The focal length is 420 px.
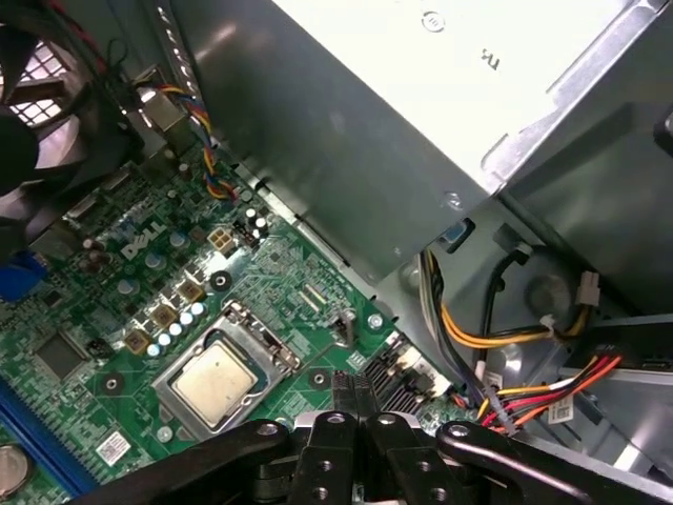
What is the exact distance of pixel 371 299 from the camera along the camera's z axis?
9.74 inches

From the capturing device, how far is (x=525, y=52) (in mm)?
107

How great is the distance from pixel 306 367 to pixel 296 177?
0.329 feet

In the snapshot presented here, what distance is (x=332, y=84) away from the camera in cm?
11.3

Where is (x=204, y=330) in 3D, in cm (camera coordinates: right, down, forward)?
(-6.8, 3.7, 21.9)

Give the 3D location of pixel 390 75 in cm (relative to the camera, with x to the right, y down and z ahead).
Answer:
(1.4, -4.6, 10.2)

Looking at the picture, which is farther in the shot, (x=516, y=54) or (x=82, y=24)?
(x=82, y=24)

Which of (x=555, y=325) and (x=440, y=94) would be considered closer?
(x=440, y=94)

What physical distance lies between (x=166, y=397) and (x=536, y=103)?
8.00 inches

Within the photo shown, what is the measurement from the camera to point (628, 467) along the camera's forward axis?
23.8 cm

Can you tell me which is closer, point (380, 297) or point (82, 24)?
point (82, 24)

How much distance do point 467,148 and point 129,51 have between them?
16.5 centimetres

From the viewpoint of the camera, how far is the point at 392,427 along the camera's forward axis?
115mm

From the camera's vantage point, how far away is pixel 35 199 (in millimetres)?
175

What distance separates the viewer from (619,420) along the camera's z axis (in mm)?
227

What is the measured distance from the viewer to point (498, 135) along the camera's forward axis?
0.333 ft

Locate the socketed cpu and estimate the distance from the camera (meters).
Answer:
(212, 384), 0.211 meters

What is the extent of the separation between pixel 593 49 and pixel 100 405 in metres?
0.25
